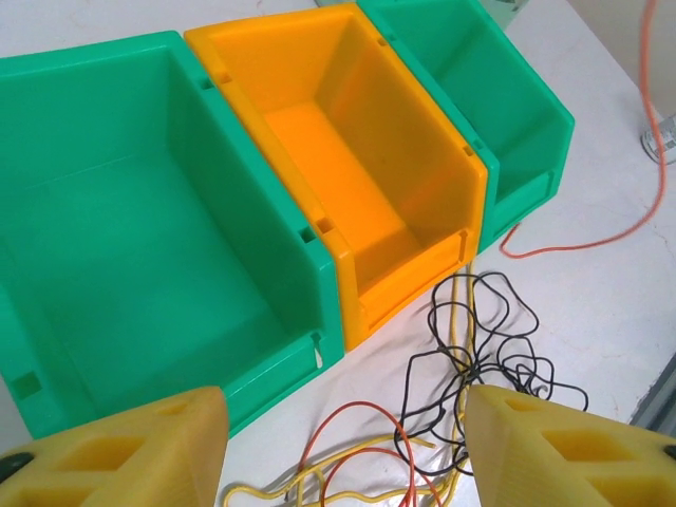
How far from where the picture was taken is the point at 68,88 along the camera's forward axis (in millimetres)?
180

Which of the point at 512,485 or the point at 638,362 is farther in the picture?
the point at 638,362

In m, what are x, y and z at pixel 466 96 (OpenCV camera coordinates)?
(0.110, -0.135, 0.356)

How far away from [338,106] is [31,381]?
25.0cm

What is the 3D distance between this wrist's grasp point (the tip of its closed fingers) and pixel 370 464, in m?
0.164

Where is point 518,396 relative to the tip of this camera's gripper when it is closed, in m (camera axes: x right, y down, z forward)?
(0.034, -0.006, -0.011)

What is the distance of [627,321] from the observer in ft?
1.196

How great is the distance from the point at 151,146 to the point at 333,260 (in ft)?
0.473

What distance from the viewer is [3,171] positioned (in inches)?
7.81

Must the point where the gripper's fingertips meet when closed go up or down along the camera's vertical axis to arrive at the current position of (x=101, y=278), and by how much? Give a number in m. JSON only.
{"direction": "up", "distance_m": 0.022}

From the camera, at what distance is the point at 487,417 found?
0.263 ft

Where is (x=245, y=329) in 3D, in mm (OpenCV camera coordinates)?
(-52, 43, 233)

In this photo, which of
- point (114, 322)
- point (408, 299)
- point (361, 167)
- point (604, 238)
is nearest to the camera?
point (114, 322)

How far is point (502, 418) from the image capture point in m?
0.074

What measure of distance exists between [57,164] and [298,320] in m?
0.151

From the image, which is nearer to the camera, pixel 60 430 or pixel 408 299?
pixel 60 430

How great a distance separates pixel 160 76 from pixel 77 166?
0.232 ft

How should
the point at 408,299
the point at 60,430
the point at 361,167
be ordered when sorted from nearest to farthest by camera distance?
the point at 60,430 → the point at 408,299 → the point at 361,167

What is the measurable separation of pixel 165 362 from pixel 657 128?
22.76 inches

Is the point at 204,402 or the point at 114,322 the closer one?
the point at 204,402

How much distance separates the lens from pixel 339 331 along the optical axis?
20.5cm

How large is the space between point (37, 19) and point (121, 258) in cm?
17.3

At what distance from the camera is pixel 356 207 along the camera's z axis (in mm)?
296

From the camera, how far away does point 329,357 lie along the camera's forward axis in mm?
209

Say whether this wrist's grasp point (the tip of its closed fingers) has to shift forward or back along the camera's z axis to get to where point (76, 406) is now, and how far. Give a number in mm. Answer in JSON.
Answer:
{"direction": "forward", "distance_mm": 54}

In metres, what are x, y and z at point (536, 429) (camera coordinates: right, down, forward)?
(0.033, 0.030, 0.069)

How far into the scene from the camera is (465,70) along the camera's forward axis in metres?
0.347
